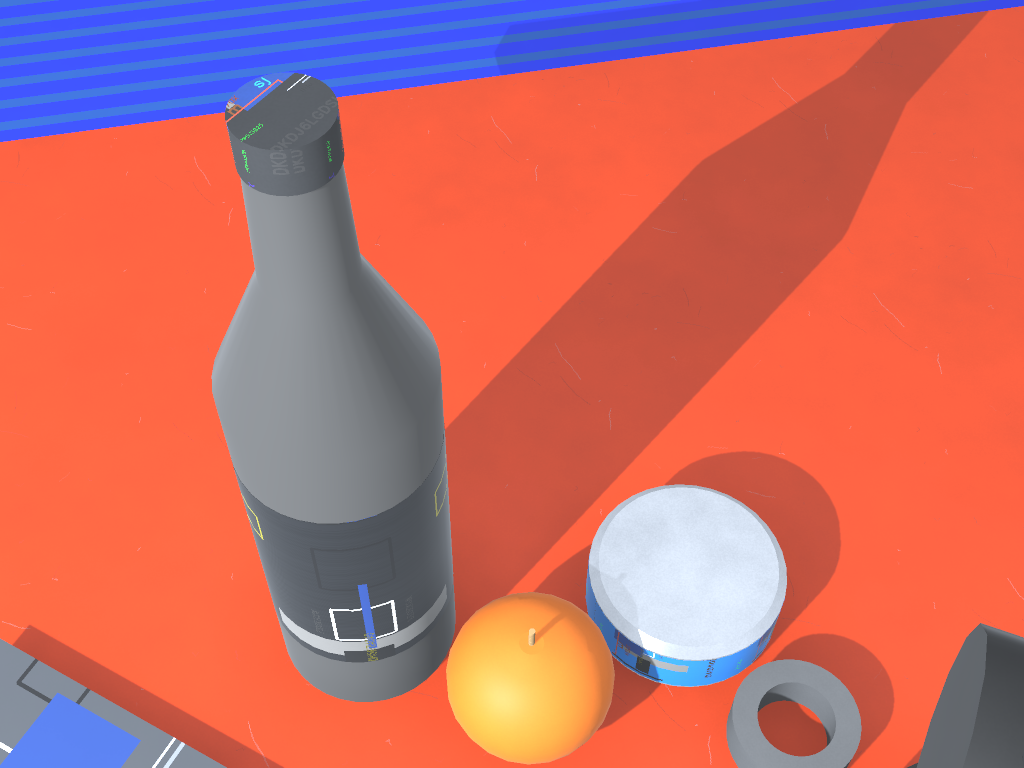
> Give me the depth of the bottle at pixel [333, 413].
Around 16.7 inches
> Give me the depth of the can at pixel [685, 584].
Around 22.7 inches
> Give me the depth of point [118, 711].
Around 22.4 inches
